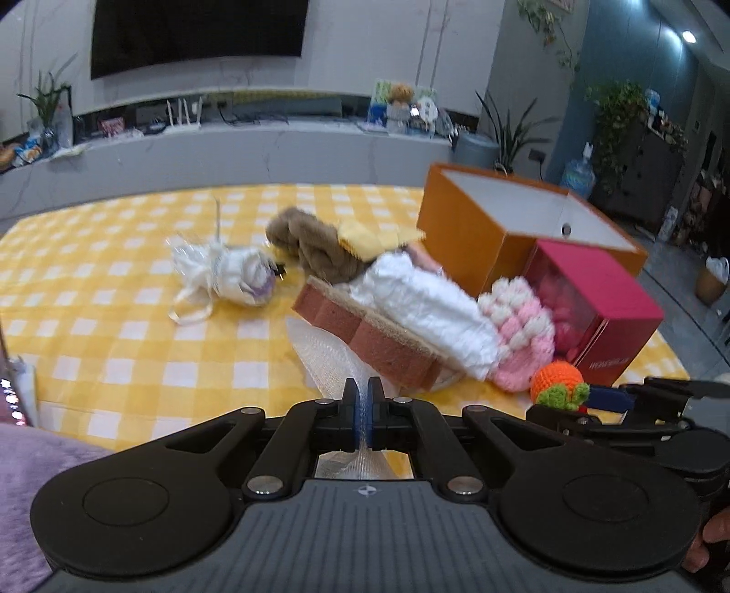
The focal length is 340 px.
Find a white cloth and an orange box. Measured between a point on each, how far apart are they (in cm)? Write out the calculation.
White cloth: pixel (427, 303), depth: about 24.2 cm
Orange box: pixel (482, 221), depth: about 32.8 cm
Gap in the image plane: about 11.3 cm
Depth gap = 32.8 - 24.2 = 8.6 cm
Distance = sqrt(gap in the image plane^2 + depth gap^2) = sqrt(11.3^2 + 8.6^2) = 14.2 cm
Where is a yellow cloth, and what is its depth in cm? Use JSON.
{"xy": [366, 243], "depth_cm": 32.7}
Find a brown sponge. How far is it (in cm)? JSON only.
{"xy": [393, 351], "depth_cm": 19.4}
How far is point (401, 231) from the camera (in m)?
0.366
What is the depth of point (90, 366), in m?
0.231
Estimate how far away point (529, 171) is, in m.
2.204
